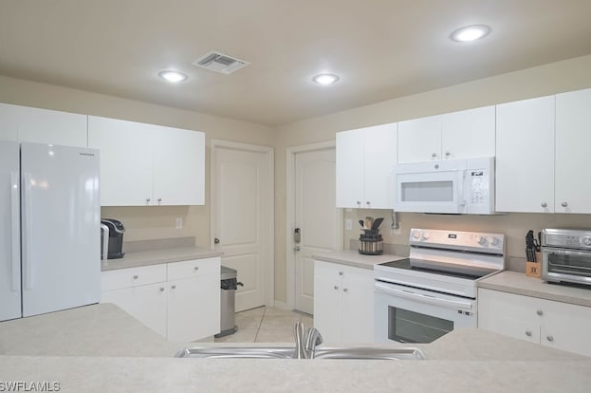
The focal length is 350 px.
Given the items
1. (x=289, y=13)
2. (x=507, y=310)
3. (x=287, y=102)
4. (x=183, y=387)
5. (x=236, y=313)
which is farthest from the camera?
(x=236, y=313)

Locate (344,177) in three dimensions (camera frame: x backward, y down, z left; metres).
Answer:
(-3.48, -0.19, -0.49)

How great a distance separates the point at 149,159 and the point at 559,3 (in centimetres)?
313

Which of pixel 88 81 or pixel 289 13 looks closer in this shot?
pixel 289 13

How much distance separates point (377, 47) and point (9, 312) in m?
2.86

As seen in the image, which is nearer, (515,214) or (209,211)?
(515,214)

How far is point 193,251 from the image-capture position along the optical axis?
3517 millimetres

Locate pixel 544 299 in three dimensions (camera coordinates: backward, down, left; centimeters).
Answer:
(-207, 61, -148)

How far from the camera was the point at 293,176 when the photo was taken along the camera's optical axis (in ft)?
14.8

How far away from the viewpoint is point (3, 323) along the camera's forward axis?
153 centimetres

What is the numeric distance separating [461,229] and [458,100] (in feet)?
3.62

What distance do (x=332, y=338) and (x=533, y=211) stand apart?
6.42 ft

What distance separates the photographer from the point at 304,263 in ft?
14.4

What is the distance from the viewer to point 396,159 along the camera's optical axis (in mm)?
3098

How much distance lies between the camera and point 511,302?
2.20 metres

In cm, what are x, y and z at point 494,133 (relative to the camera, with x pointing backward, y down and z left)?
(-253, -46, -144)

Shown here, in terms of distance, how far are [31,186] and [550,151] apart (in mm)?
3399

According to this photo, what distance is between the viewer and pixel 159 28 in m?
1.99

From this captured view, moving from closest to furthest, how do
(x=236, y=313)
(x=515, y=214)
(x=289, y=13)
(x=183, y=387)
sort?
(x=183, y=387) < (x=289, y=13) < (x=515, y=214) < (x=236, y=313)

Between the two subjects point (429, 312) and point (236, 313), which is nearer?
point (429, 312)

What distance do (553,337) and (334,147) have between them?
2658 mm

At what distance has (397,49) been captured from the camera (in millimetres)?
2272

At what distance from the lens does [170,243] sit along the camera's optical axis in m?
3.71
